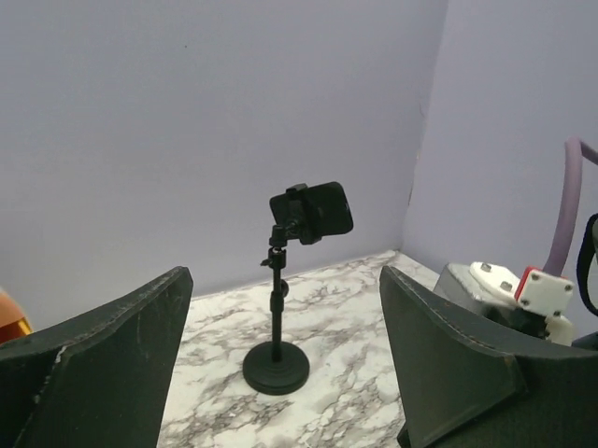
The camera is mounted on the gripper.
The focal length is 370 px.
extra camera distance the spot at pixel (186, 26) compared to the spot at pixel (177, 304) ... 46.5 cm
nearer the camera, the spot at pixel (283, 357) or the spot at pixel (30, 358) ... the spot at pixel (30, 358)
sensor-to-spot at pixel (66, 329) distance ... 8.4 cm
